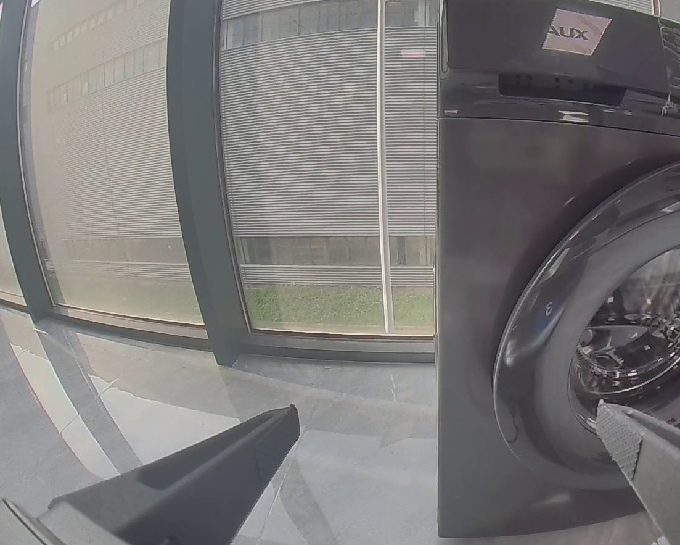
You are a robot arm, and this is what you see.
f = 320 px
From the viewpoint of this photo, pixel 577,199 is 0.225 m away.
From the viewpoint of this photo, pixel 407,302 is 1.029 m away.
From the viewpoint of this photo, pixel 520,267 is 0.266 m away.
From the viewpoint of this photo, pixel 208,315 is 1.088 m away.
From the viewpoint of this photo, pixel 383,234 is 0.967 m away.
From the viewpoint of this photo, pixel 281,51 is 0.856 m away.
